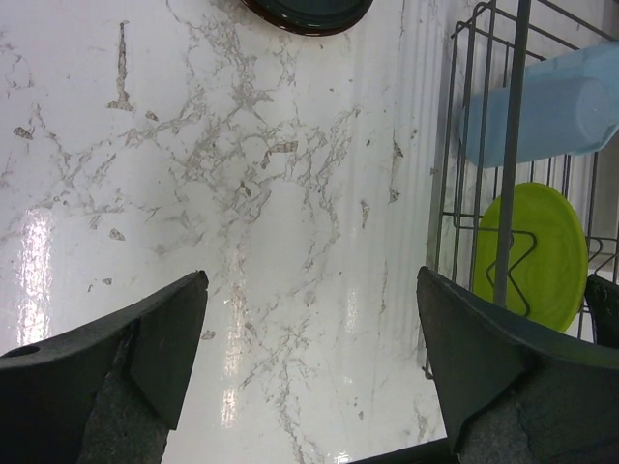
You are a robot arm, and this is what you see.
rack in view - True.
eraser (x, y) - No eraser visible.
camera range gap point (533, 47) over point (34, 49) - 21.8 cm.
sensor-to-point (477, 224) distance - 38.5 cm.
